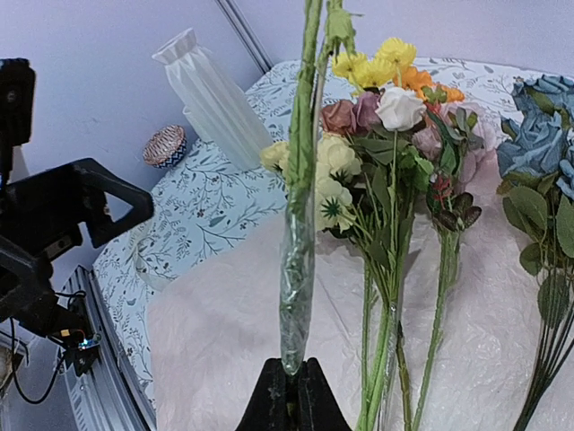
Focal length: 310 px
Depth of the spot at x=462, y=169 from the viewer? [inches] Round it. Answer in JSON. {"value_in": 11}
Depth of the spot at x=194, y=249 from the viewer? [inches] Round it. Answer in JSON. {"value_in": 18}
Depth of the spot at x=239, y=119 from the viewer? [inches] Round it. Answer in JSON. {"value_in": 17}
